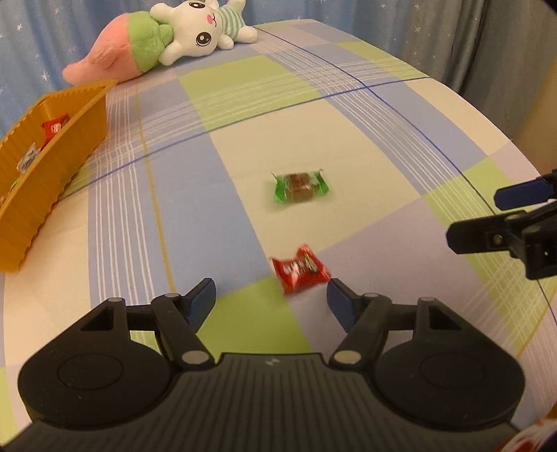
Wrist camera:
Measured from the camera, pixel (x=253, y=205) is 0.206 metres away.
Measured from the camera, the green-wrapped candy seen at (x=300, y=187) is 0.196 metres away.
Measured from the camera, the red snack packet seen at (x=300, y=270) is 0.155 metres away.
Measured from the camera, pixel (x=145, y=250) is 0.187 metres away.
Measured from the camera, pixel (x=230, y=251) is 0.185 metres away.
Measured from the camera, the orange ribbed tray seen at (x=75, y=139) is 0.213 metres away.
